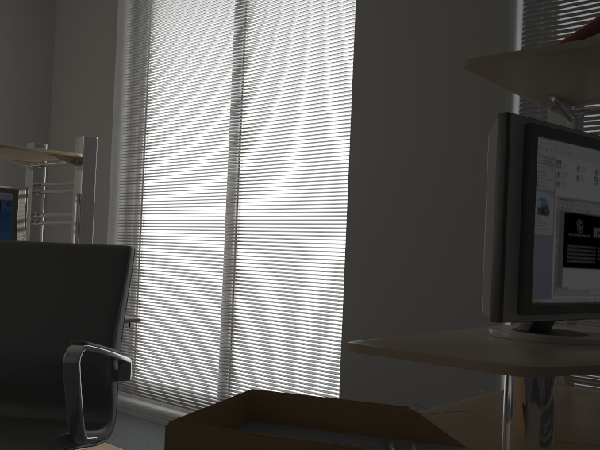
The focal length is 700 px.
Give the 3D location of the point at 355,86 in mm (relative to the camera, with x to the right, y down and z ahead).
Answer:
(266, -667, 3402)

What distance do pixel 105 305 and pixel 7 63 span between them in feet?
11.3

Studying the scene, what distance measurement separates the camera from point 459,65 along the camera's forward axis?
303 centimetres

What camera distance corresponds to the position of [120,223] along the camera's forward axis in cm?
472

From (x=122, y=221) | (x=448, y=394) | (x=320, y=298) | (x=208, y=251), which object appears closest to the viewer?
(x=448, y=394)

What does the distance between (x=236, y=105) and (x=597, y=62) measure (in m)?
2.83

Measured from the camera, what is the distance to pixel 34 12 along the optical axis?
5182mm

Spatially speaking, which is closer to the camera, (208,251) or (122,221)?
(208,251)

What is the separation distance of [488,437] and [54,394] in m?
1.46

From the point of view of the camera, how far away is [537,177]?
4.20 ft

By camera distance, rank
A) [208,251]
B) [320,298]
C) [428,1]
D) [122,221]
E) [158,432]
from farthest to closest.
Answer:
[122,221] > [208,251] > [158,432] > [320,298] > [428,1]

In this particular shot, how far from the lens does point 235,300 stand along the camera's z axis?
4127 mm

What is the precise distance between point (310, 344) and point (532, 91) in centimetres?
216

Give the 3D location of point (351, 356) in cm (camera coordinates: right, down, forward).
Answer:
(24, 63, 332)

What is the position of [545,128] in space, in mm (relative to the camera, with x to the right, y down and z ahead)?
(451, -178, 1289)

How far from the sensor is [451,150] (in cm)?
303

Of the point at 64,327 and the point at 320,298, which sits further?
the point at 320,298

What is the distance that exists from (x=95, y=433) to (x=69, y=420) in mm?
213

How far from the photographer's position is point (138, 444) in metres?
3.72

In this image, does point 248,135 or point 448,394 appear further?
point 248,135

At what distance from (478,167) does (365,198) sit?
59 centimetres

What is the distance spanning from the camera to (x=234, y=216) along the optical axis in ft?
13.1

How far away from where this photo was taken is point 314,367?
12.1ft
